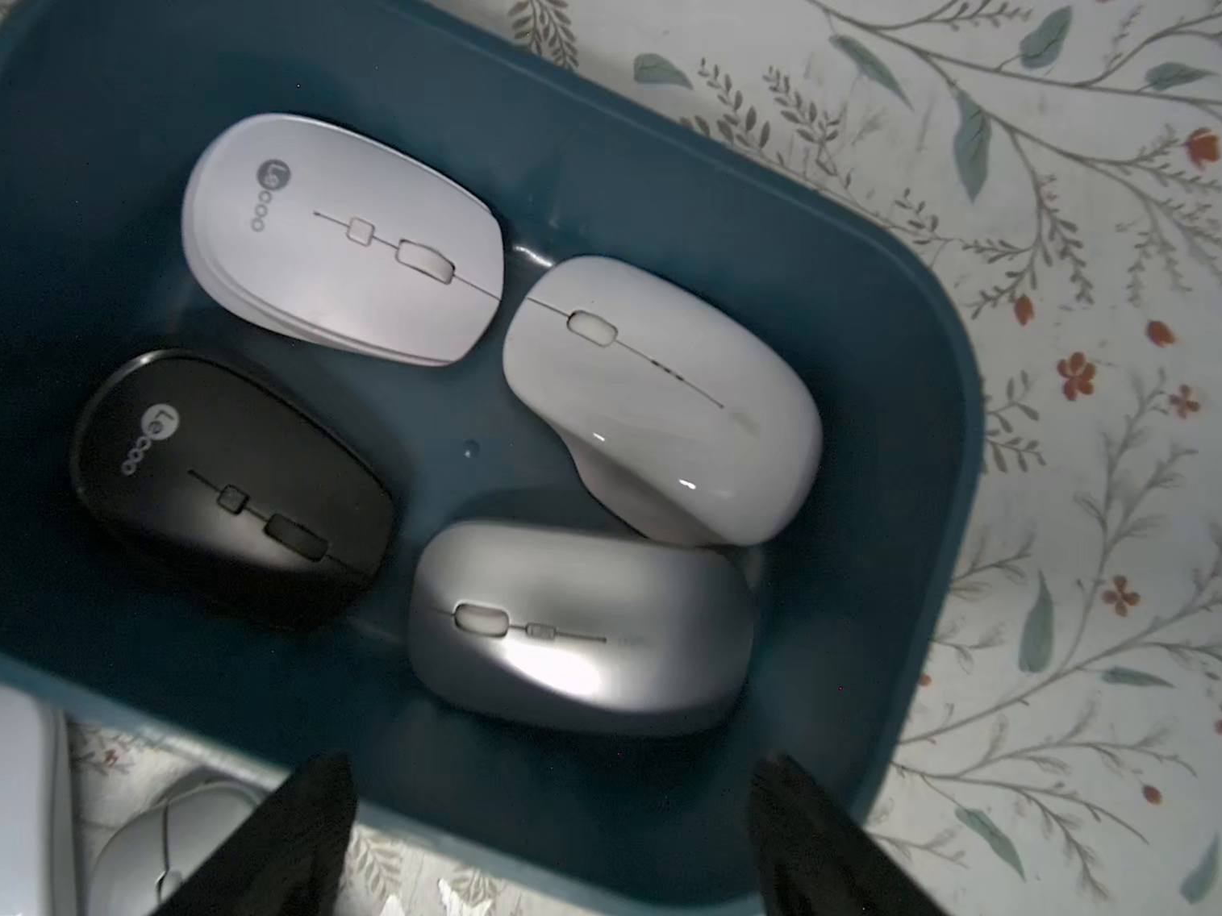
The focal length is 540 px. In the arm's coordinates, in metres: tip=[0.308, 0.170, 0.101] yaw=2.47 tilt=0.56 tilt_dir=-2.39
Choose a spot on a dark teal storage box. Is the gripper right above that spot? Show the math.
Dark teal storage box: pixel (886, 468)
Where the gripper would land: (538, 678)
Error right in the picture ≈ 0.098 m
Error up in the picture ≈ 0.058 m
Picture right, in the arm's axes = (cos(yaw), sin(yaw)) = (cos(2.47), sin(2.47)) = (-0.783, 0.622)
Picture up, in the arm's axes = (-sin(yaw), cos(yaw)) = (-0.622, -0.783)
Move = error right × picture right + error up × picture up = 0.098 × (-0.783, 0.622) + 0.058 × (-0.622, -0.783) = (-0.113, 0.016) m
New position = tip + move = (0.308, 0.170) + (-0.113, 0.016) = (0.195, 0.186) m
Distance to move = √((-0.113)² + 0.016²) = 0.114 m
Lined up (within 0.02 m)? 0.114 ≥ 0.02, so no
